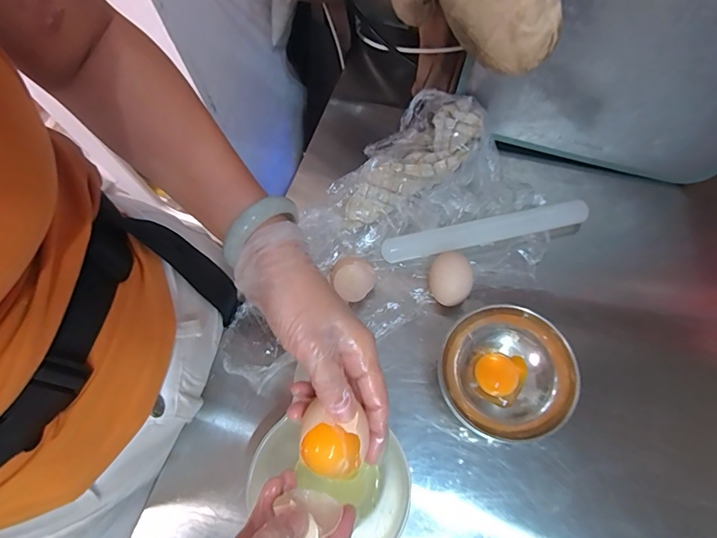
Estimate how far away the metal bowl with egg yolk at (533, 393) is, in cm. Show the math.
Edges: (437, 372), (579, 373)
Real span ≈ 12.8 cm
Apparent span = √((579 - 437)² + (373 - 372)²) = 142 px
Focal length ≈ 450 px
Depth = focal length × real span / apparent span = 450 × 12.8 / 142 = 40.6 cm
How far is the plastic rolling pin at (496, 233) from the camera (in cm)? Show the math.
Edges: (381, 253), (588, 210)
Real span ≈ 22.5 cm
Apparent span = √((588 - 381)² + (253 - 210)²) = 211 px
Depth = focal length × real span / apparent span = 450 × 22.5 / 211 = 48.0 cm
